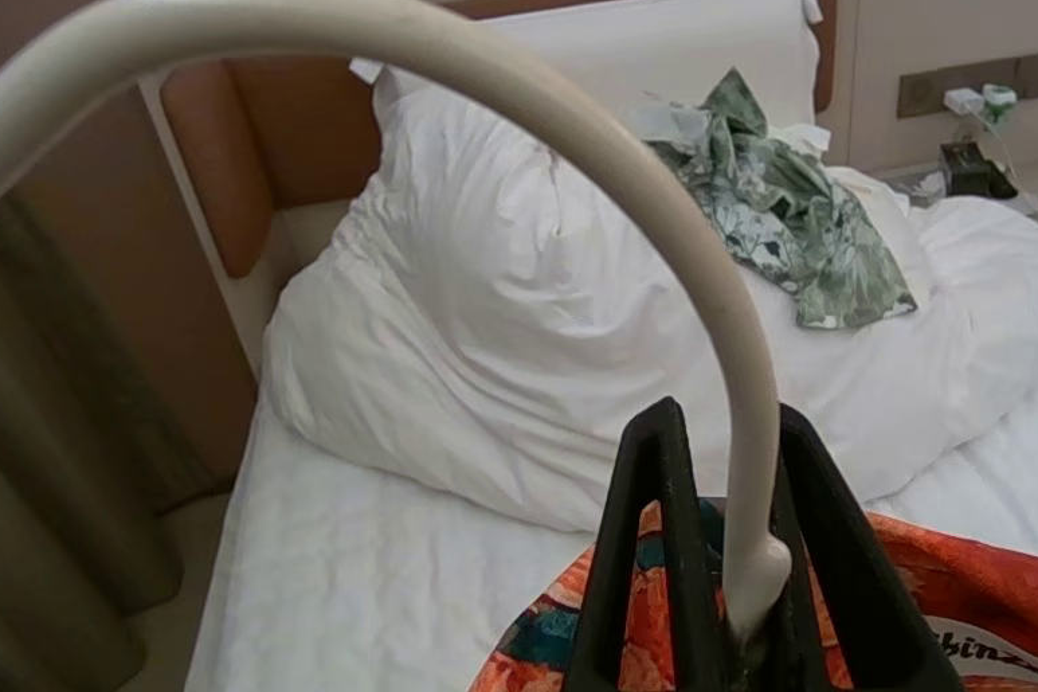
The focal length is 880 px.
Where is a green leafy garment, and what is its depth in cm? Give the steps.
Location: (798, 214)
Edges: (685, 107), (879, 319)
Apparent size = sqrt((879 - 685)^2 + (319 - 107)^2) = 287 px
True size: about 34.5 cm
Distance = focal length * true size / apparent size = 880 * 34.5 / 287 = 105.8 cm
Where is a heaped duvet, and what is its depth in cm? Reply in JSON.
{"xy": [529, 347], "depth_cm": 102.0}
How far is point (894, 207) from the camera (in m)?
1.23
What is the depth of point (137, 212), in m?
1.71
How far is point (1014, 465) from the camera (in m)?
1.11
